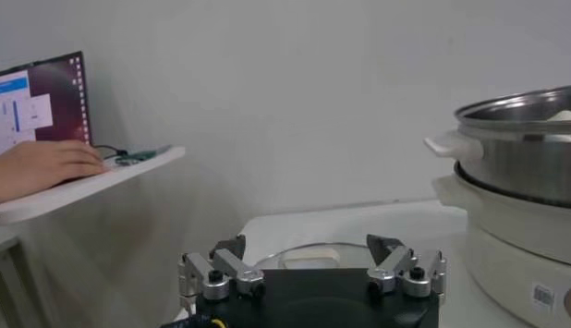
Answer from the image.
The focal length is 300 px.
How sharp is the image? Slightly soft and low-resolution
Is the camera more than 0.9 metres away from pixel (455, 296)? Nope.
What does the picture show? A gripper faces a white table with a glass lid and a white electric pot topped by a metal steamer, while a person's hand rests near a laptop on the left.
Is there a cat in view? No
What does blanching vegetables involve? Brief boiling, then cooling in ice water
In this picture, how far from the camera is the laptop at (40, 103)? 0.738 metres.
